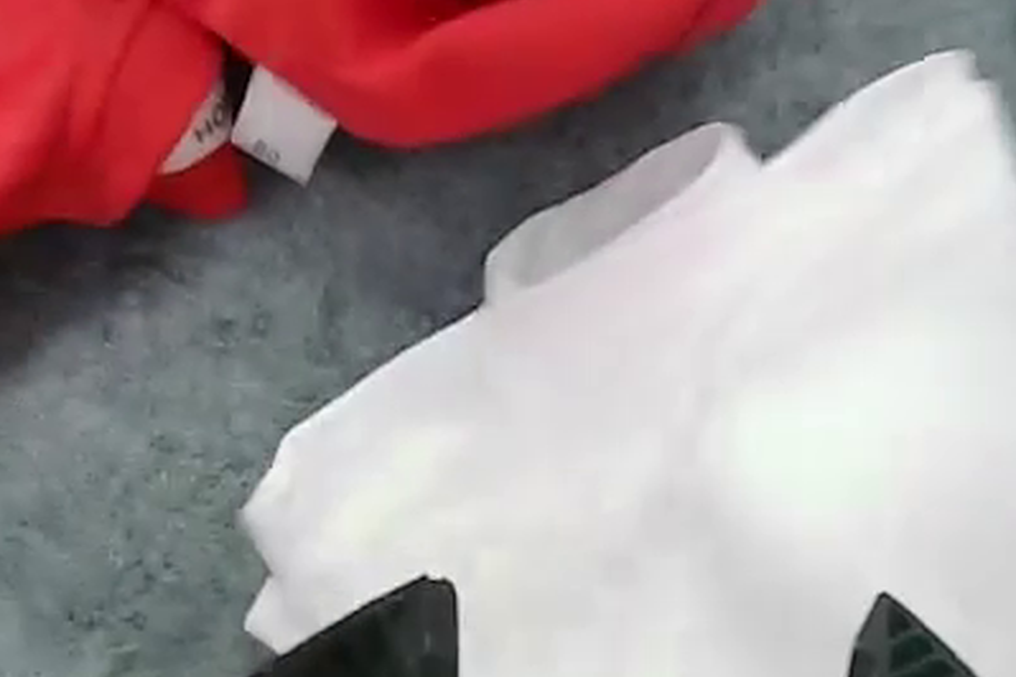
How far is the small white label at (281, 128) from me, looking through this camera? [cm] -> 18
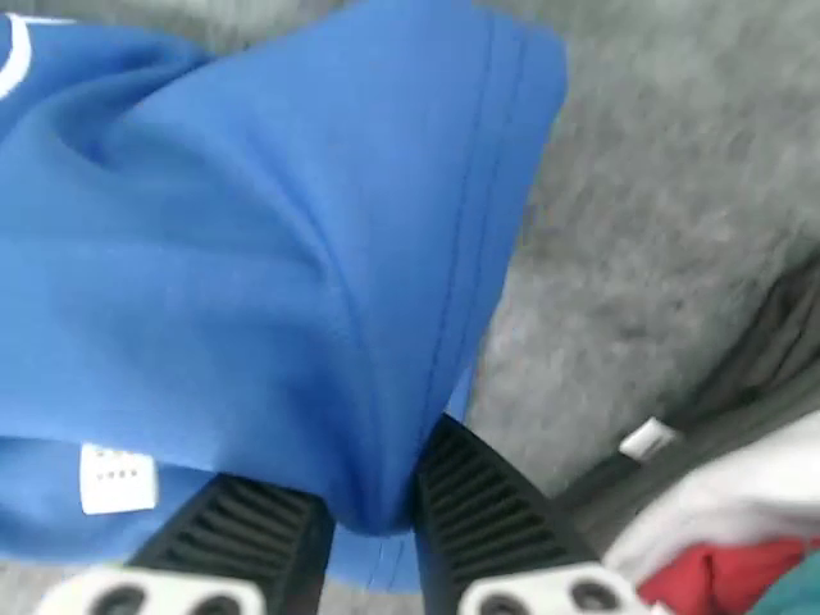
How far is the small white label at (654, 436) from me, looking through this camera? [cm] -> 17
